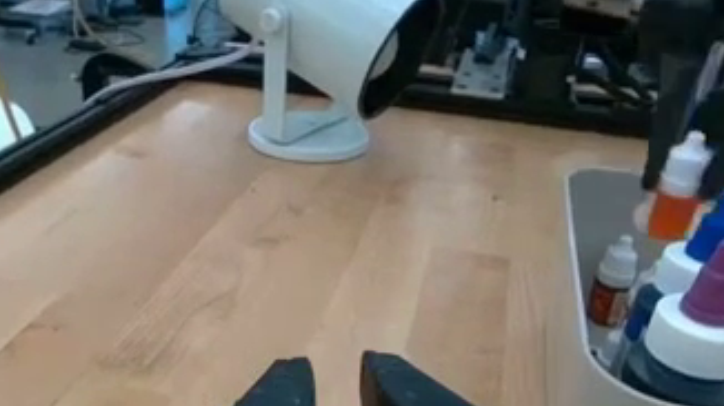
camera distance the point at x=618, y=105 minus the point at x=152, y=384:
40 centimetres.
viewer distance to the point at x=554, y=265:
48 centimetres.
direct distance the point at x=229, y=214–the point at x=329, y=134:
15 centimetres.
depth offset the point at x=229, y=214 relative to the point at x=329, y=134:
-12 centimetres.
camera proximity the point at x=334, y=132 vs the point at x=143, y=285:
The point at x=143, y=285.
